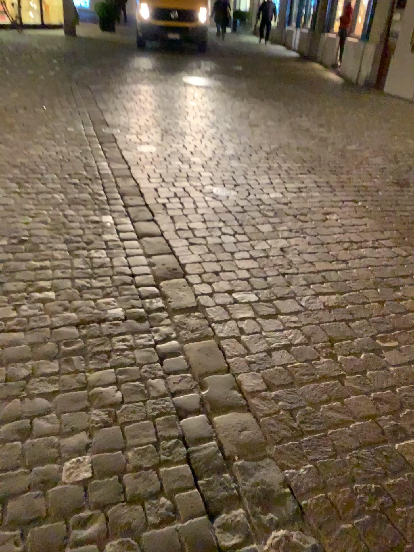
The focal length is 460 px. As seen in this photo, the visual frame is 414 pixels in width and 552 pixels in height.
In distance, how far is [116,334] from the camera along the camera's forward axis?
1909 millimetres

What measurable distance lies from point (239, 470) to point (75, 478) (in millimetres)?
487

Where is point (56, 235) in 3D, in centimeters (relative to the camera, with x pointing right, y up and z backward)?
(-86, 20, -261)

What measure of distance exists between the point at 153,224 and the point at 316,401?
1595mm

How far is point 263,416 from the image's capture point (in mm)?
1595

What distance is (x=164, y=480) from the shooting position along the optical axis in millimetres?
1350

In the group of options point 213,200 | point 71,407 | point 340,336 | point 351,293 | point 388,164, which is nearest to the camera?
point 71,407

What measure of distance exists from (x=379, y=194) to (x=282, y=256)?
5.00 feet

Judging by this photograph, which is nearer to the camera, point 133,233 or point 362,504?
point 362,504

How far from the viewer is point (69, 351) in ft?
5.84

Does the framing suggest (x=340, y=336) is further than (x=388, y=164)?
No

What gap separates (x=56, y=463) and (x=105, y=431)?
7.1 inches

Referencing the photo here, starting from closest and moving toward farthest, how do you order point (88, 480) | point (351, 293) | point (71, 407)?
point (88, 480) < point (71, 407) < point (351, 293)

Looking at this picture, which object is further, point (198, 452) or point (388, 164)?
point (388, 164)

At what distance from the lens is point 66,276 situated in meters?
2.25

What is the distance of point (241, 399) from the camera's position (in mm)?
1663

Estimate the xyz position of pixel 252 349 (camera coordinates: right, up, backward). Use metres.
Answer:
(0.19, -0.33, -1.90)

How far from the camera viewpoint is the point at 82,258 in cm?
241

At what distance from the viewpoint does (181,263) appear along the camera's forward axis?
2.47 meters

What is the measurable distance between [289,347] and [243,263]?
707 mm

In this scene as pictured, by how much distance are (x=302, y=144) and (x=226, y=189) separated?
67.9 inches

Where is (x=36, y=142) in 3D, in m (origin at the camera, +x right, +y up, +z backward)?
(-1.52, 1.14, -4.09)

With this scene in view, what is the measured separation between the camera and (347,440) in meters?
1.53
